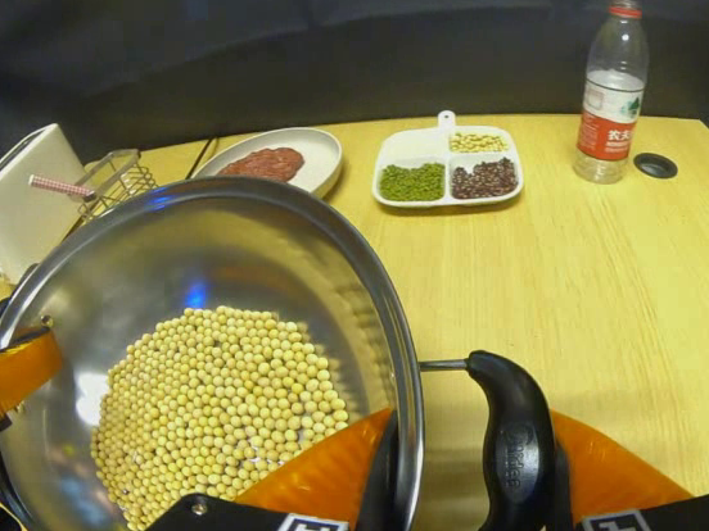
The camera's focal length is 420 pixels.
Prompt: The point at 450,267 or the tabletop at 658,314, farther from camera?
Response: the point at 450,267

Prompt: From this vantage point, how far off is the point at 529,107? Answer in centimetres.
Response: 49.2 centimetres

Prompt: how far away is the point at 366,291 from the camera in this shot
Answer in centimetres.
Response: 14.9 centimetres

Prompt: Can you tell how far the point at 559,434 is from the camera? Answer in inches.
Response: 4.1 inches

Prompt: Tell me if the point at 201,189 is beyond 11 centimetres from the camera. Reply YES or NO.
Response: YES

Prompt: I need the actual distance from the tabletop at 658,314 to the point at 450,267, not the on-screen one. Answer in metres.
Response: 0.180 metres

